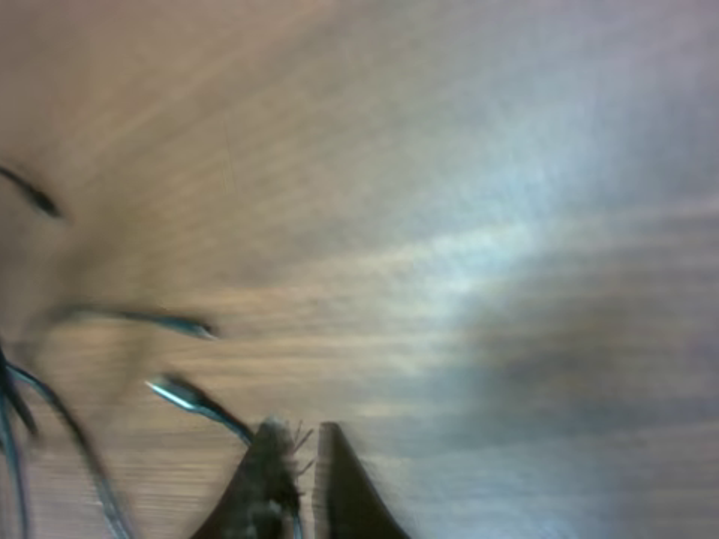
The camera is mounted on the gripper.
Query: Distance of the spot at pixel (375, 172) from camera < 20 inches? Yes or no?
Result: yes
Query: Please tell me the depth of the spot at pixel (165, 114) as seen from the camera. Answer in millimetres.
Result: 265 millimetres
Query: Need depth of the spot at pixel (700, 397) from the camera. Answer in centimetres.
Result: 18 centimetres
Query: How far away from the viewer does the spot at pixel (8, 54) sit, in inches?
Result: 12 inches
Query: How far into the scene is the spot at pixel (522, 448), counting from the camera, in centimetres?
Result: 20 centimetres
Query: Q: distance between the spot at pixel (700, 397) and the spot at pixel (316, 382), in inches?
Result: 6 inches
